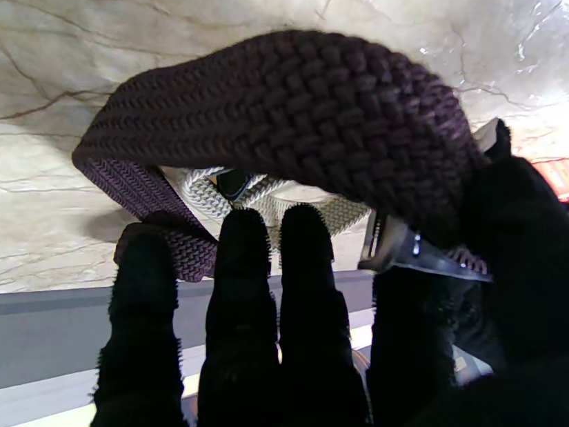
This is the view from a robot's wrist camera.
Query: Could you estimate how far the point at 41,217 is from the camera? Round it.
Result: 10 inches
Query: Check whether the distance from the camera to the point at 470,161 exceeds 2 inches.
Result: Yep
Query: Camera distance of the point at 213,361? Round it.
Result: 4 inches
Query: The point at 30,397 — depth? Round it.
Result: 13 inches
